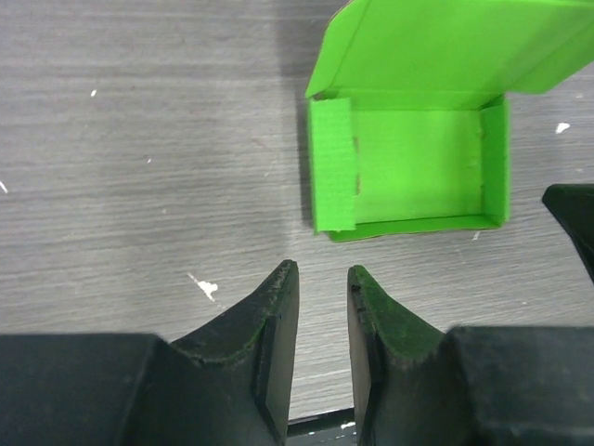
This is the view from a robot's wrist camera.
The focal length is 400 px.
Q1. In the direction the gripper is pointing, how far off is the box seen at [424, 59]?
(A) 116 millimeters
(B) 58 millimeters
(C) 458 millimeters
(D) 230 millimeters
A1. (A)

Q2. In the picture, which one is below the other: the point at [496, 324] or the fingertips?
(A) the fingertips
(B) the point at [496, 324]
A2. (B)

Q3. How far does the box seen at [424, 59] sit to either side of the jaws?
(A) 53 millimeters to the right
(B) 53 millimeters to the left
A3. (A)

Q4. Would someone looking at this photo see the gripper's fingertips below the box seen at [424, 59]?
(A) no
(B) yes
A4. (B)

